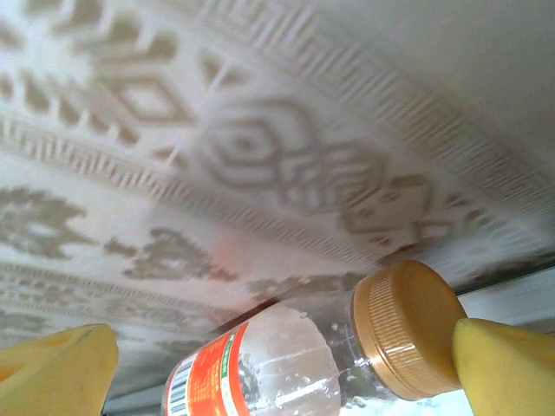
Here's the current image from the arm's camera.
the bottle @ (362, 351) left/right from fingers (inches; positive means left):
-0.9
